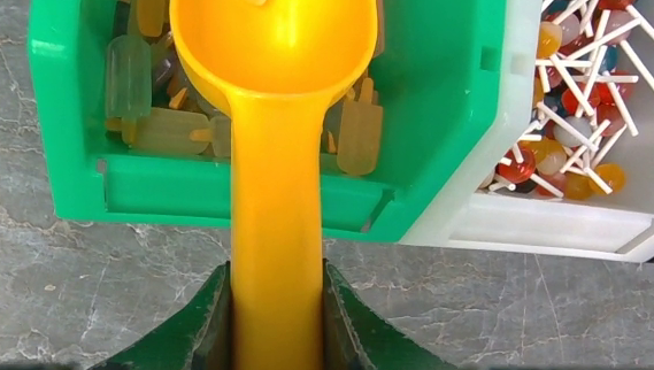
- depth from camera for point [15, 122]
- The depth is 17.1 cm.
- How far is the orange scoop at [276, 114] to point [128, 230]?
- My estimate is 8.7 cm.
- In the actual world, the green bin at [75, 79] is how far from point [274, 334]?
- It comes to 7.5 cm.
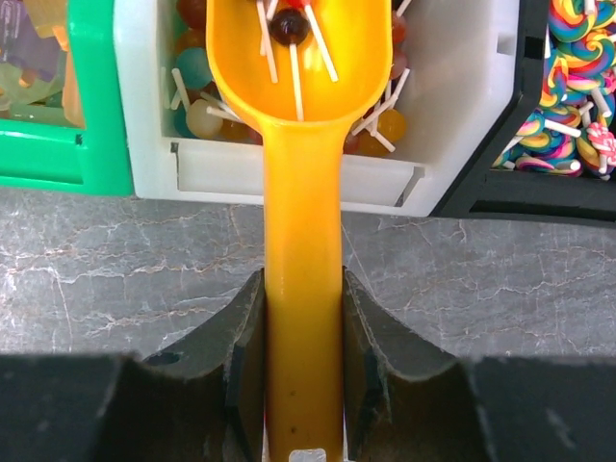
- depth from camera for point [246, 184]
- The depth is 15.5 cm.
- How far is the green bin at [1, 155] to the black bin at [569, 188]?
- My estimate is 22.3 cm.
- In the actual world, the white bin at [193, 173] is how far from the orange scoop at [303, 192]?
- It comes to 4.8 cm.
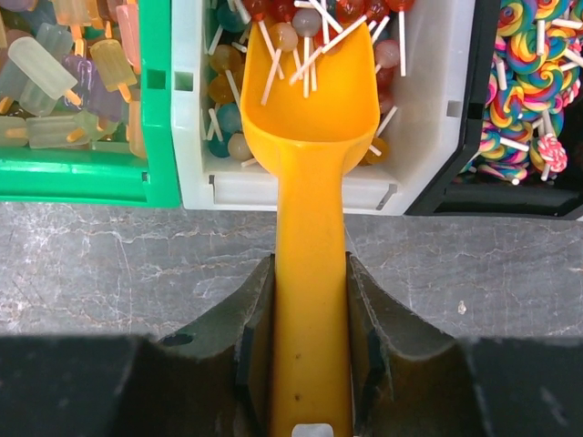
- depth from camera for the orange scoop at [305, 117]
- The depth is 16.3 cm.
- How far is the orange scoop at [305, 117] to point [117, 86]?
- My estimate is 9.6 cm.
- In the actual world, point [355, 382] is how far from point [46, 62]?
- It comes to 19.9 cm.
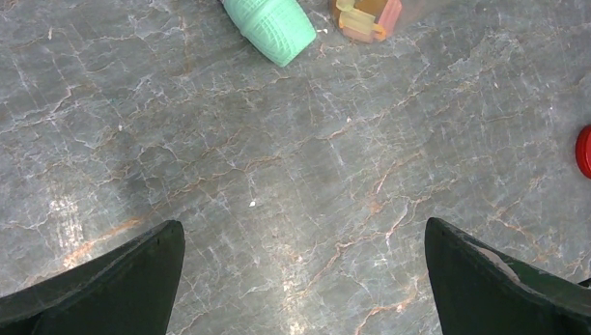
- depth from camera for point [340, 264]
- The depth is 34.1 cm.
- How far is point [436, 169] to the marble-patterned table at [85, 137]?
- My estimate is 28.6 cm.
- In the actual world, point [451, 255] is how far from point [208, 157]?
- It comes to 21.9 cm.
